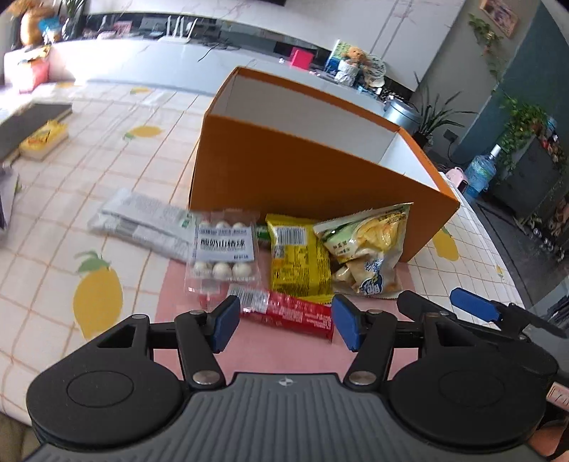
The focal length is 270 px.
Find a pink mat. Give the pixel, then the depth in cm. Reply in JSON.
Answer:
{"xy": [277, 351], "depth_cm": 20.3}

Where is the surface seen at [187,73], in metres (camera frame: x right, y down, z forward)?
(-0.605, -1.019, 1.338)

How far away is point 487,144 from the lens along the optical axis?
199.9 cm

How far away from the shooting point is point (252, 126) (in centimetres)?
19.5

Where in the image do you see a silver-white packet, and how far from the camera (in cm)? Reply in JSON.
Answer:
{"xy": [142, 220], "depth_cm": 22.6}

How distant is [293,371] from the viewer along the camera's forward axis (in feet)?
0.643

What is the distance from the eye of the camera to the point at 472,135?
1.959 meters

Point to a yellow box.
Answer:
(44, 140)

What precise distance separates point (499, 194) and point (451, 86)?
129.6 centimetres

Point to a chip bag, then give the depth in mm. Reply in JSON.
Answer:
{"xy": [366, 252], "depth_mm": 242}

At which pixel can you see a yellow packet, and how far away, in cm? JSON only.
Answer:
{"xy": [297, 263], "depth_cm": 24.5}

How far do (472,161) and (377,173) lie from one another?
249.7 cm

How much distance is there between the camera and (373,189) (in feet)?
0.803

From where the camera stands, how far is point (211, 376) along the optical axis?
2.38 inches

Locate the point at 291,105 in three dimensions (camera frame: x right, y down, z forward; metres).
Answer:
(0.010, -0.205, 0.374)

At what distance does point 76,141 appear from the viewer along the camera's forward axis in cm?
27.5

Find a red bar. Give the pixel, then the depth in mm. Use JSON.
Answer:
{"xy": [295, 312], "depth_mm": 218}

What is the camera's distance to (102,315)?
167mm

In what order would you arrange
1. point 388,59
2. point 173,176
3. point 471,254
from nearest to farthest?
point 173,176
point 471,254
point 388,59

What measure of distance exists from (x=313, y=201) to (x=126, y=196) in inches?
7.50

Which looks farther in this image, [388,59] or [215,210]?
[388,59]

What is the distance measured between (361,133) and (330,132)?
0.179ft

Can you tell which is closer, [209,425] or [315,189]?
[209,425]
